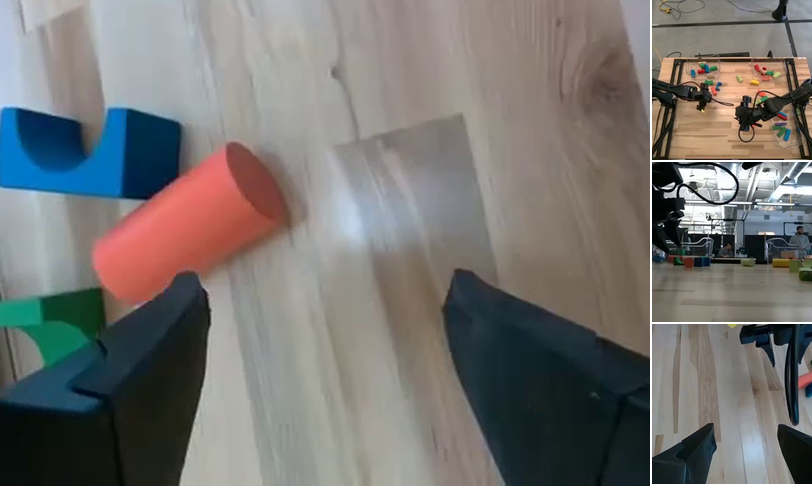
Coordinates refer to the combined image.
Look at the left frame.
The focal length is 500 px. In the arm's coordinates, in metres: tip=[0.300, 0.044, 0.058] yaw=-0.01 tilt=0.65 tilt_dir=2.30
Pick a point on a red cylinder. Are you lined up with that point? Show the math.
Red cylinder: pixel (192, 224)
Where the gripper would land if lowered vertically: (388, 291)
Offset right in the image ≈ -0.050 m
Offset up in the image ≈ 0.020 m
Image right, in the arm's axes = (cos(yaw), sin(yaw)) = (cos(-0.01), sin(-0.01)) = (1.000, -0.010)
Image up, in the arm's axes = (-sin(yaw), cos(yaw)) = (0.010, 1.000)
Move = offset right × image right + offset up × image up = -0.050 × (1.000, -0.010) + 0.020 × (0.010, 1.000) = (-0.050, 0.021) m
Target = tip + move = (0.300, 0.044) + (-0.050, 0.021) = (0.250, 0.065) m
Length of the move = √((-0.050)² + 0.021²) = 0.054 m
Lined up (within 0.02 m)? 0.054 ≥ 0.02, so no
